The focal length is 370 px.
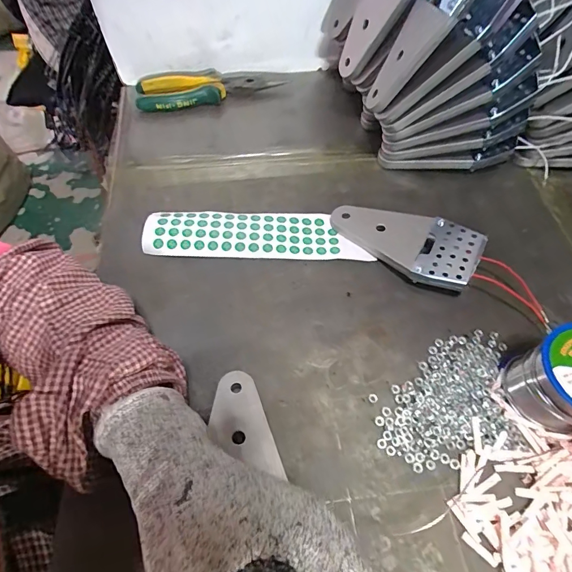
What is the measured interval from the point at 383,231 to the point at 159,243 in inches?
8.48

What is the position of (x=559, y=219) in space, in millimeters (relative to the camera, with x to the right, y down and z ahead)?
(287, -70, 396)

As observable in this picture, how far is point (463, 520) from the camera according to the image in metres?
0.255

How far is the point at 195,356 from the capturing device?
1.006 feet

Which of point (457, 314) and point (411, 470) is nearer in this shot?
point (411, 470)

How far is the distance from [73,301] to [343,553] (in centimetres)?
22.3

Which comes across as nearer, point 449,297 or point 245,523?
point 245,523

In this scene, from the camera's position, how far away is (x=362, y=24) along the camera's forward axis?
36.9 cm

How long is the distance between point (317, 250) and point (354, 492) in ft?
0.665

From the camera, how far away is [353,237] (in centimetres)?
36.2

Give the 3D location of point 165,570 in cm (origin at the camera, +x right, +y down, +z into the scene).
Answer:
(-4.9, 11.5, 14.9)

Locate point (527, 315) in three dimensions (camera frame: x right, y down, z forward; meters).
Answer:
(0.211, 0.026, 0.330)

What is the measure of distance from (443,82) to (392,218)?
4.92 inches

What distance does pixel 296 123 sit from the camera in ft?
1.470

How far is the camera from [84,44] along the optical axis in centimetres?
46.4

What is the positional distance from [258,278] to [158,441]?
0.582 ft

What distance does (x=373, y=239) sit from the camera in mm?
355

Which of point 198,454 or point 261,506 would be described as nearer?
point 261,506

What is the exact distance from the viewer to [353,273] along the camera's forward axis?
0.347 metres

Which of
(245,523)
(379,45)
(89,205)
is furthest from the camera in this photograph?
(89,205)

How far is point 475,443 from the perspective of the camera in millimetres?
277

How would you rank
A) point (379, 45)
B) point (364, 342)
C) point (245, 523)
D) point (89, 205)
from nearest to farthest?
1. point (245, 523)
2. point (364, 342)
3. point (379, 45)
4. point (89, 205)

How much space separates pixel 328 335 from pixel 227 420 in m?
0.109
